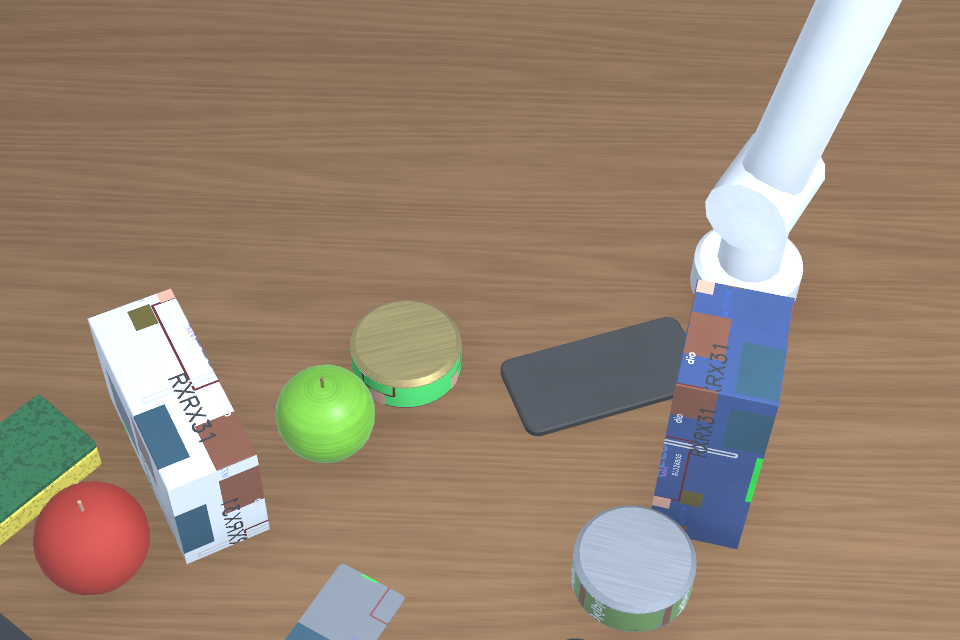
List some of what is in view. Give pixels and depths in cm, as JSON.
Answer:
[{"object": "box", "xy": [722, 409], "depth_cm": 96.5}]

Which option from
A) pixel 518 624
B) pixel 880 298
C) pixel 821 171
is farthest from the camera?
pixel 880 298

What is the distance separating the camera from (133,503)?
3.399ft

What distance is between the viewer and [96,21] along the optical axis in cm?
143.7

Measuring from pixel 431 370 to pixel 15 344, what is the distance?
1.095 ft

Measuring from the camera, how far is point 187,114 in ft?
4.459

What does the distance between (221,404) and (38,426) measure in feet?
0.532

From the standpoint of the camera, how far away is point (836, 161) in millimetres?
1335

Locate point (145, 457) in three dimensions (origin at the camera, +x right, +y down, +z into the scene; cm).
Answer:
(-23.4, 9.6, 106.2)

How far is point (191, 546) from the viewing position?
105.6 centimetres

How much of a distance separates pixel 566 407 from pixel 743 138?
13.69 inches

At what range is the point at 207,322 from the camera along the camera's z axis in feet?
3.966

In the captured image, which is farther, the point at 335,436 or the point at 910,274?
the point at 910,274

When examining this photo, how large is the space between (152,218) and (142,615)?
375 mm

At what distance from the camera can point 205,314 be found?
3.983 ft

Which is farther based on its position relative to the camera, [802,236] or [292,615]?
[802,236]

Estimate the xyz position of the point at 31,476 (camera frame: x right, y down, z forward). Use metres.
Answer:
(-0.320, 0.112, 1.081)

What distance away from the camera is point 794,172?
3.599ft
